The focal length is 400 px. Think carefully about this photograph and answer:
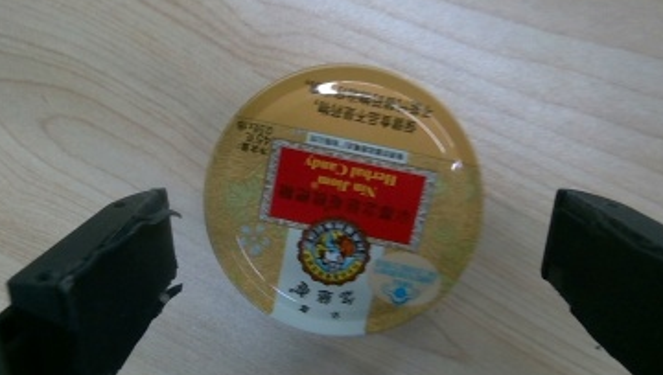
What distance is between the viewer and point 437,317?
129 millimetres

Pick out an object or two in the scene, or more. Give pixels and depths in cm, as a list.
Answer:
- red label (343, 199): 9.9 cm

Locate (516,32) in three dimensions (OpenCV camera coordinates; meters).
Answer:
(0.053, -0.044, 0.113)

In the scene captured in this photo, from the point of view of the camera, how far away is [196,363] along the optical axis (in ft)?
0.434

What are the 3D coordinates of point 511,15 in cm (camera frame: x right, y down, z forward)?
(5.1, -4.9, 11.2)

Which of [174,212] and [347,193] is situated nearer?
[347,193]

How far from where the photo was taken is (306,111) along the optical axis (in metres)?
0.095

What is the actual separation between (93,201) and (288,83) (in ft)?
0.250

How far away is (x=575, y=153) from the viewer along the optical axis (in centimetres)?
11.9

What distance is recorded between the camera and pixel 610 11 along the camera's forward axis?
112 millimetres

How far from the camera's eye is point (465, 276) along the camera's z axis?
12.6 centimetres

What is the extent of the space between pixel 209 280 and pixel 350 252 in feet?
0.172

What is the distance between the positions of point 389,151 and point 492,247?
0.053 m

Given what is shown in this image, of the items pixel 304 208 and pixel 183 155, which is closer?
pixel 304 208

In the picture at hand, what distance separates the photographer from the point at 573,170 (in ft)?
0.393

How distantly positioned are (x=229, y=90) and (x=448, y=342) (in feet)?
0.343

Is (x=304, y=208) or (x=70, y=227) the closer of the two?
(x=304, y=208)

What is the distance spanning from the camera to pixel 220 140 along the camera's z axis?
96 mm
